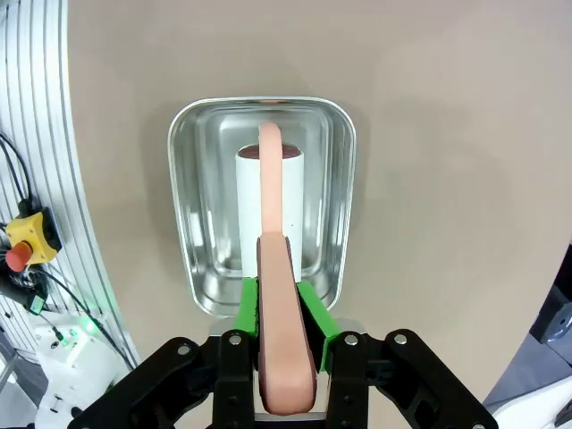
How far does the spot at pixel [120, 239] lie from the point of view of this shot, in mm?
304 mm.
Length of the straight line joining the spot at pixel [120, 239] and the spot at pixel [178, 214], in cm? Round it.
12 cm.
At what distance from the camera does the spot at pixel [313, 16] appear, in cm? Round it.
22 cm.
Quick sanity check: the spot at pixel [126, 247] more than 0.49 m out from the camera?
No.
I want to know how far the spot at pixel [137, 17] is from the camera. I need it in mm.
213 mm.
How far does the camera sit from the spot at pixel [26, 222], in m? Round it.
0.40 m.
